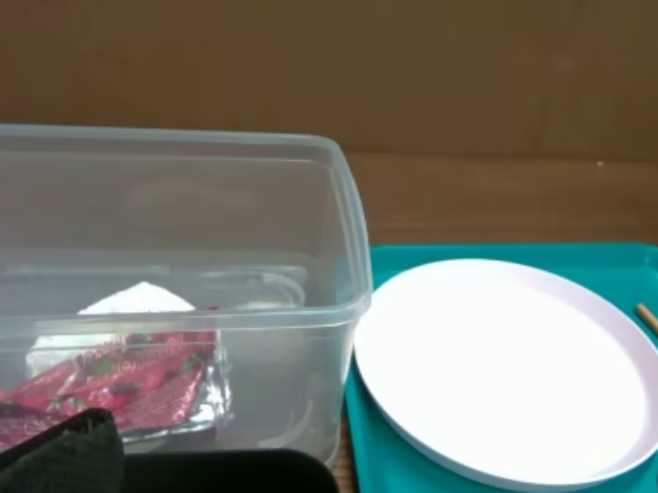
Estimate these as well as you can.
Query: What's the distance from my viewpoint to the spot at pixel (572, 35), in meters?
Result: 0.563
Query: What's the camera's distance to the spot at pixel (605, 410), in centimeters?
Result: 30.6
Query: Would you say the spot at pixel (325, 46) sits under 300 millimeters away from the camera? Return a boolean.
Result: false
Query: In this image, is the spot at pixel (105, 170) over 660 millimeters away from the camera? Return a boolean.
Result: false
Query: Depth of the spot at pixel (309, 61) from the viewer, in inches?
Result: 22.4
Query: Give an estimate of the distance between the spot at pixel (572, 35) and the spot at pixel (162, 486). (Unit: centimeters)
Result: 55.8
